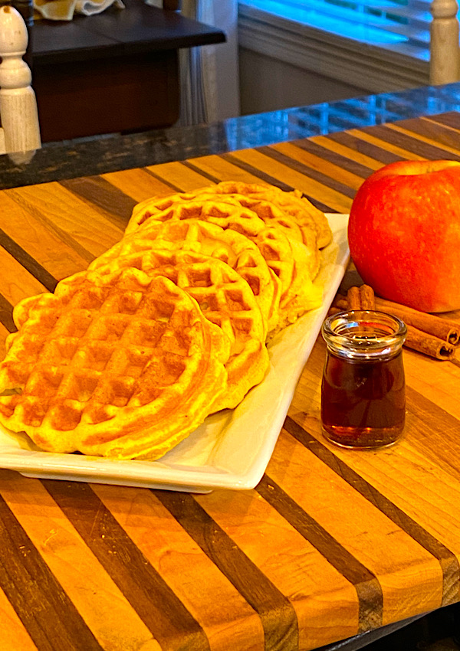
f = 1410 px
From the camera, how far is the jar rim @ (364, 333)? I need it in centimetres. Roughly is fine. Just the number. 71
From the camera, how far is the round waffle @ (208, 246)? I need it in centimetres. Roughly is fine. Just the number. 80
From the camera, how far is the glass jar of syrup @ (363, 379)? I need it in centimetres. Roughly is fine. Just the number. 69
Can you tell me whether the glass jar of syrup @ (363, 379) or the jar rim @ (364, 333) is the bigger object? glass jar of syrup
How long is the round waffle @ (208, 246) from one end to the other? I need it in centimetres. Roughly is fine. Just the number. 9
